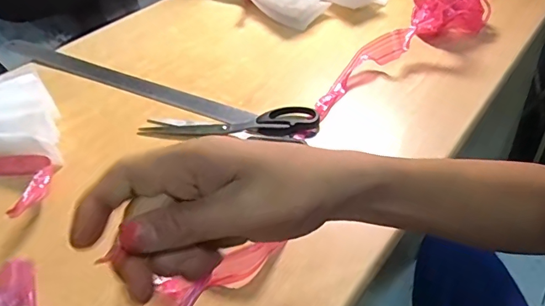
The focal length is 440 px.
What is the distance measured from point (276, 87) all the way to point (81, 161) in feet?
0.784

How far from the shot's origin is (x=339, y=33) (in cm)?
68.1

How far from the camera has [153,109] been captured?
58.1 centimetres

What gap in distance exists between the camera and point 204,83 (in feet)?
2.025

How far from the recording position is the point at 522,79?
1.154 m

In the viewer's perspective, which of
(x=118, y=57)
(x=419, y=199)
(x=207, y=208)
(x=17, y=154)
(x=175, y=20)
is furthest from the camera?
(x=175, y=20)

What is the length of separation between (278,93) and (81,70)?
286 mm

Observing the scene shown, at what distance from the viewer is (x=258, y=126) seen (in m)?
0.524

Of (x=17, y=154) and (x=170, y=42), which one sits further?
(x=170, y=42)

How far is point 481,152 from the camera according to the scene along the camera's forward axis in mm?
1339

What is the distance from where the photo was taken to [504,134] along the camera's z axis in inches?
50.90

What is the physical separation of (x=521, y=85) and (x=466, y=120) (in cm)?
81.2

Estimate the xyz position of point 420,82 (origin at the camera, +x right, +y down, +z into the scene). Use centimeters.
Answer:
(19.5, -9.4, 55.4)

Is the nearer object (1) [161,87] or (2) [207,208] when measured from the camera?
(2) [207,208]

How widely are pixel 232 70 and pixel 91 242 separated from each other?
43.3 cm

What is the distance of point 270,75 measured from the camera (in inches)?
24.41

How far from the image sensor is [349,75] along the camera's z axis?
0.571 metres

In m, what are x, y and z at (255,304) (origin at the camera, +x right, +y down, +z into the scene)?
(-0.010, 0.121, 0.370)

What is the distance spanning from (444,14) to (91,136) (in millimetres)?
474

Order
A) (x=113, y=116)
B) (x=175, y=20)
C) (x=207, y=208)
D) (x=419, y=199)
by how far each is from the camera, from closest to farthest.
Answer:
(x=207, y=208)
(x=419, y=199)
(x=113, y=116)
(x=175, y=20)

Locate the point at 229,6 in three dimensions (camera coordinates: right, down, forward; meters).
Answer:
(-0.065, -0.248, 0.767)

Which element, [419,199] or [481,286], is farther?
[481,286]

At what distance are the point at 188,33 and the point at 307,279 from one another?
48.3cm
